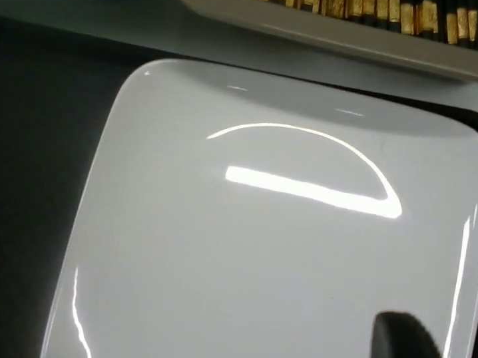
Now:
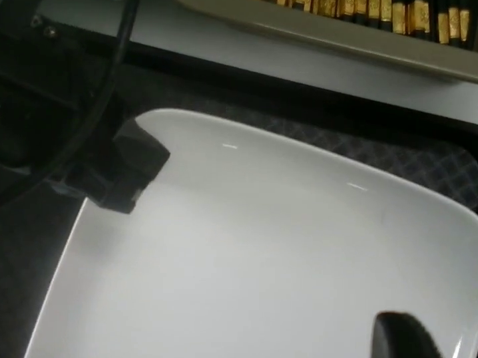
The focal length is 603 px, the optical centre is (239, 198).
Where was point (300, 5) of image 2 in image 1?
[308, 7]
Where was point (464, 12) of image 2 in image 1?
[472, 12]
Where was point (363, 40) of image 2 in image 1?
[371, 41]
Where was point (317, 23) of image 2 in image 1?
[325, 24]
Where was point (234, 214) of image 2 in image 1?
[242, 215]
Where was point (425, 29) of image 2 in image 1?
[434, 30]
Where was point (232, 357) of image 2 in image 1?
out of view
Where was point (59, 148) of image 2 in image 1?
moved
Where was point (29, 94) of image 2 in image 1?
moved
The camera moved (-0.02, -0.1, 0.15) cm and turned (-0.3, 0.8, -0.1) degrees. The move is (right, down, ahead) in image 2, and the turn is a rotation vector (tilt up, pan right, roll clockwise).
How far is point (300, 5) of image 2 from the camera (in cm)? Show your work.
In image 1: (308, 7)
Lens distortion: small
Corrected for the turn = (308, 7) rotated by (0.3, -0.8, 0.1) degrees = (300, 4)
Parallax in y = 4 − 5 = -1 px, too small to triangulate
Depth ≈ 37.1 cm
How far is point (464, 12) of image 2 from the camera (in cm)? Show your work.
In image 1: (472, 12)
Lens distortion: small
Corrected for the turn = (472, 12) rotated by (0.3, -0.8, 0.1) degrees = (463, 10)
Parallax in y = 10 − 12 = -2 px, too small to triangulate
Depth ≈ 37.8 cm
